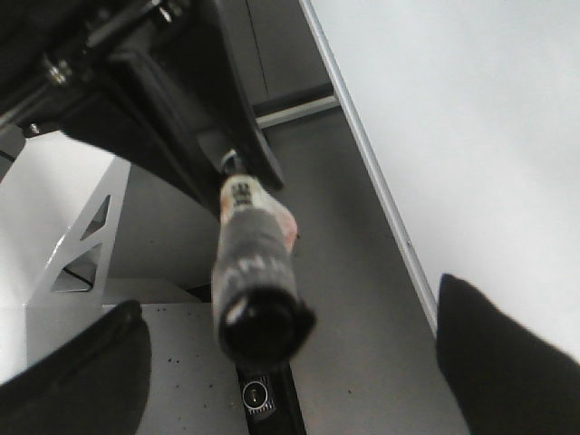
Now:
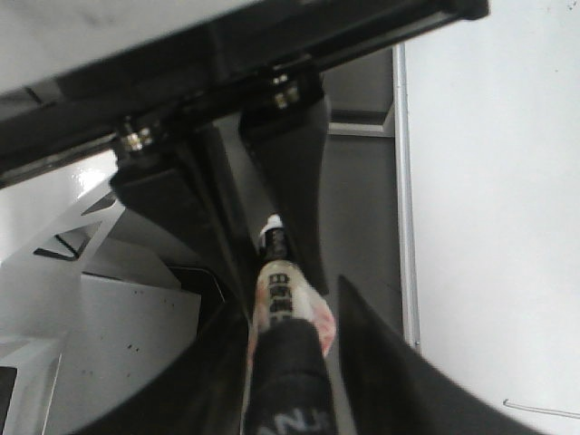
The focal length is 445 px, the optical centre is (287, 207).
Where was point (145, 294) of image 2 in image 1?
[168, 311]
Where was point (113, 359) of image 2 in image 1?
[158, 374]
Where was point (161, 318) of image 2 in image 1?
[191, 330]
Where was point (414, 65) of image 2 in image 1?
[324, 13]
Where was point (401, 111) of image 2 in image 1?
[328, 57]
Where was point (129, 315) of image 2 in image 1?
[159, 333]
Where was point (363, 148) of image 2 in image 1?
[324, 121]
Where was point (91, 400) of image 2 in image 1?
[150, 414]
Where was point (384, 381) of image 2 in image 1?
on the gripper
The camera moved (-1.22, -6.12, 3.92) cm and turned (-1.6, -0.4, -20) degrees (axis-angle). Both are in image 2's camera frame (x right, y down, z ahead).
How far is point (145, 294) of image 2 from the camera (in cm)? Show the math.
Same point in image 1: (168, 311)
Lens distortion: small
Corrected for the turn = (168, 311) rotated by (1.6, 0.4, 20) degrees = (146, 252)
Shift in y = 252 - 294 = -42 px
Pixels from centre = 252 - 207 = 45 px
Depth = (focal length * move down - pixels from centre * move ahead) / shift = (445 * (-6.12) - 45 * 3.92) / (-42) = (-2723.4 - 176.4) / (-42) = -2899.8 / (-42) = 69.0 cm
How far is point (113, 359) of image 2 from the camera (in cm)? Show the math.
Same point in image 1: (158, 374)
Lens distortion: small
Corrected for the turn = (158, 374) rotated by (1.6, 0.4, 20) degrees = (116, 307)
Shift in y = 307 - 359 = -52 px
Pixels from centre = 307 - 207 = 100 px
Depth = (focal length * move down - pixels from centre * move ahead) / shift = (445 * (-6.12) - 100 * 3.92) / (-52) = (-2723.4 - 392) / (-52) = -3115.4 / (-52) = 59.9 cm
